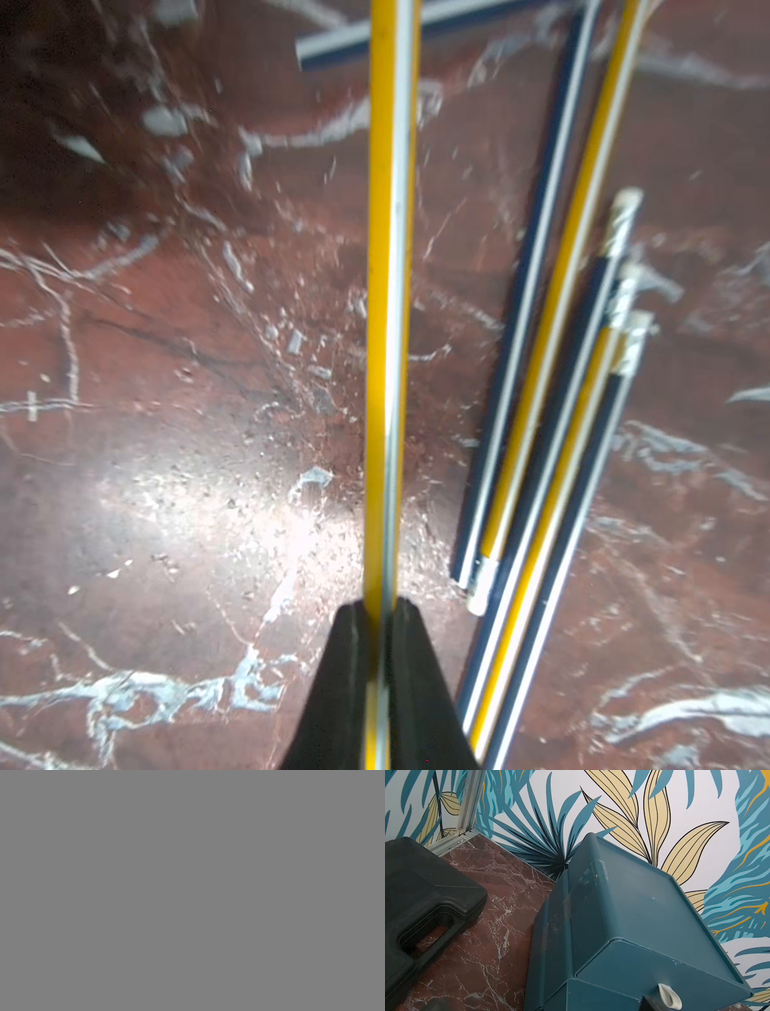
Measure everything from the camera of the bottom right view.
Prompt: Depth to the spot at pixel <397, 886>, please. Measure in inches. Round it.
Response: 10 inches.

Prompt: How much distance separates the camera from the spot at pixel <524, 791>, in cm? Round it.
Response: 53 centimetres.

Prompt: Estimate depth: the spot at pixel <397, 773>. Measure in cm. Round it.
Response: 30 centimetres.

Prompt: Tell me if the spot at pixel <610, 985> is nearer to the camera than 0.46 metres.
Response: Yes.

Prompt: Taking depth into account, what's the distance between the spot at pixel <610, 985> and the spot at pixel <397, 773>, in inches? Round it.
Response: 18 inches.

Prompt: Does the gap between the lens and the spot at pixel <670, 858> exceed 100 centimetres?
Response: No.

